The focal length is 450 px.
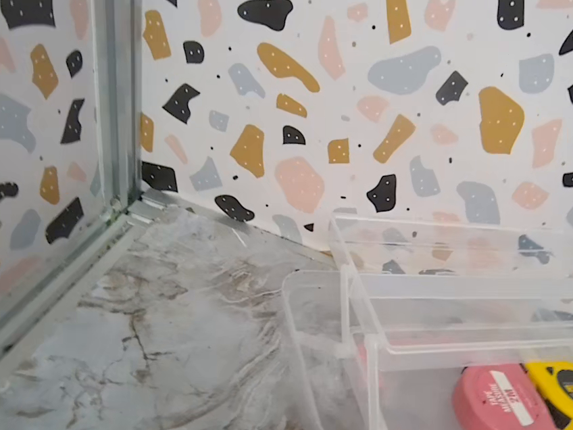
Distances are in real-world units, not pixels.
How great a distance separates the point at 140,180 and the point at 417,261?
341 millimetres

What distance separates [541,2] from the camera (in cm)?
38.0

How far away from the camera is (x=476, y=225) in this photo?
0.48m

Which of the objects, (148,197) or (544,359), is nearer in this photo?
(544,359)

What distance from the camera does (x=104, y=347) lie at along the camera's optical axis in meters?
0.36

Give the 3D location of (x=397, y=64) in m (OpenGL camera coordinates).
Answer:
(0.105, 0.127, -0.432)

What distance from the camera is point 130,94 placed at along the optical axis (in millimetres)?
512

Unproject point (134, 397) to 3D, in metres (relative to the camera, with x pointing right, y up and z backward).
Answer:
(-0.111, -0.128, -0.331)

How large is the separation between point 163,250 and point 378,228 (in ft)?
0.76

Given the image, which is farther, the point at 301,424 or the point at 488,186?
the point at 488,186

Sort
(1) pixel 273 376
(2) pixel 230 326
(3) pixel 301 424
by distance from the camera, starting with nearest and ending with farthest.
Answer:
(3) pixel 301 424, (1) pixel 273 376, (2) pixel 230 326

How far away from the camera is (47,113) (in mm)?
439

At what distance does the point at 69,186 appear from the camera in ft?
1.61

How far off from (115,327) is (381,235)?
29.0 cm

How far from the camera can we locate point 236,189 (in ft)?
1.78

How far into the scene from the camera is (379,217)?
1.658 feet

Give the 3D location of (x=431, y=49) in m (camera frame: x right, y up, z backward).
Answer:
(0.132, 0.136, -0.419)

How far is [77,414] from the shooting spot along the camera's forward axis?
1.029 ft

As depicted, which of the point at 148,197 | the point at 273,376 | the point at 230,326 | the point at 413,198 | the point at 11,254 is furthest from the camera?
the point at 148,197

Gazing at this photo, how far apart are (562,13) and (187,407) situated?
42.0 centimetres

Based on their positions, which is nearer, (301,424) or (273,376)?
(301,424)

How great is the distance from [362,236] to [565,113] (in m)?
0.23

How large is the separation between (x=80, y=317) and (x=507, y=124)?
0.41 meters
